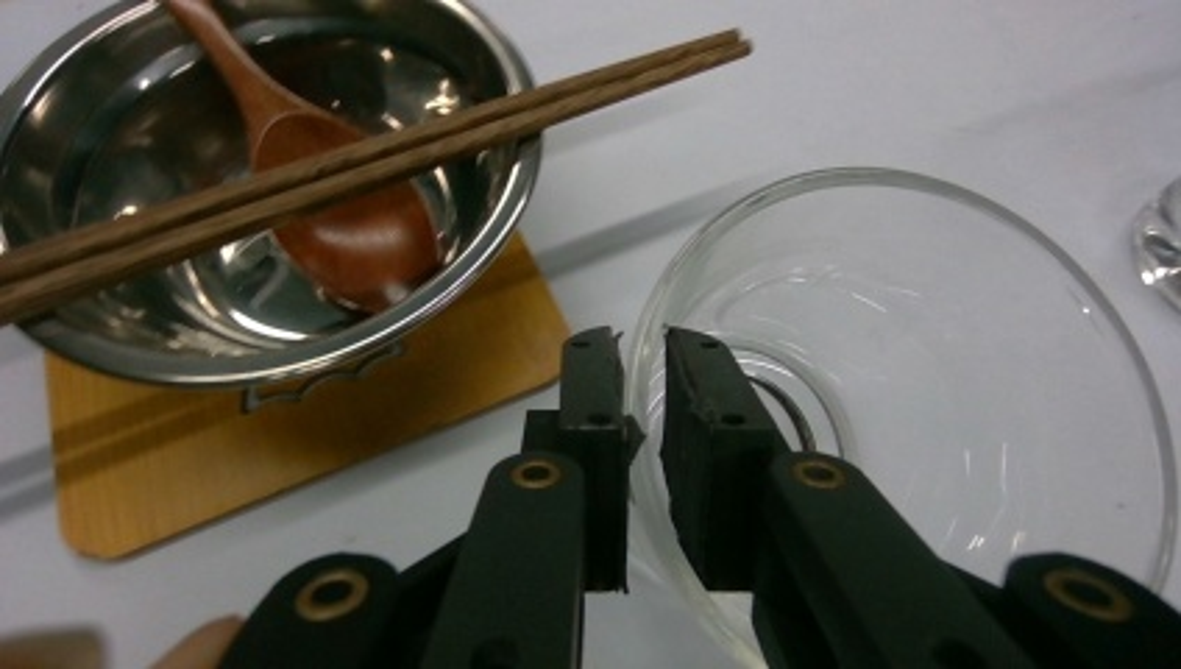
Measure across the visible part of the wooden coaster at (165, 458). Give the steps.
Physical size ≈ 14.1 cm
Opposite edges: (56, 464), (566, 333)
Size in pixels = √((566 - 56)² + (464 - 333)²) = 527 px
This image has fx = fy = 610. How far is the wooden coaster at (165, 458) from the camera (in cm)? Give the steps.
Depth = focal length · physical size / size in pixels = 610 · 14.1 / 527 = 16.3 cm
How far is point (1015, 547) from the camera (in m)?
0.17
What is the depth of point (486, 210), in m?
0.15
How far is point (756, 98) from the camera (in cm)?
23.4
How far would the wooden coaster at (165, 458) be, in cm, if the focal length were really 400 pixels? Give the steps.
Depth = focal length · physical size / size in pixels = 400 · 14.1 / 527 = 10.7 cm
